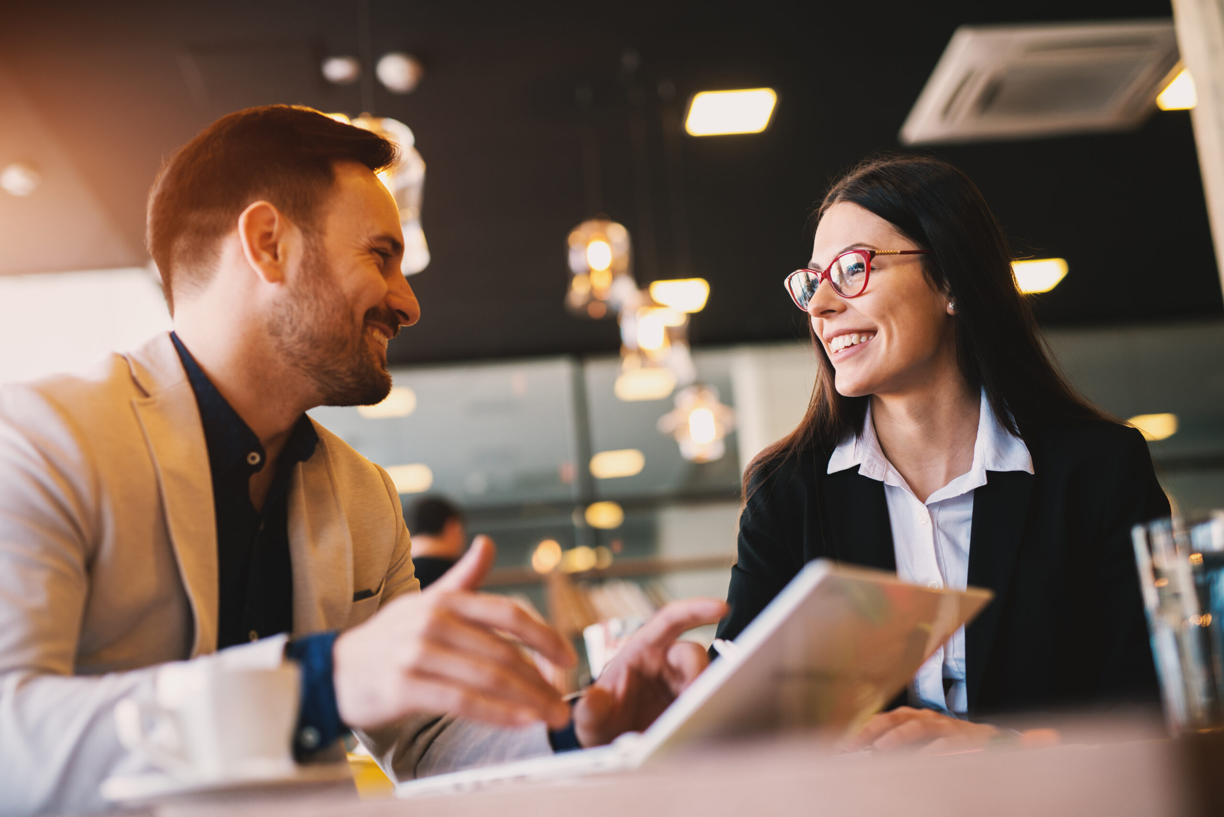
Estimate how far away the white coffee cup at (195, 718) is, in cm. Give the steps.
Edges: (114, 714), (296, 714)
Physical size ≈ 11.5 cm
Apparent size = 296 - 114 = 182 px
Focal length ≈ 950 px
Distance = focal length * physical size / apparent size = 950 * 11.5 / 182 = 60.0 cm
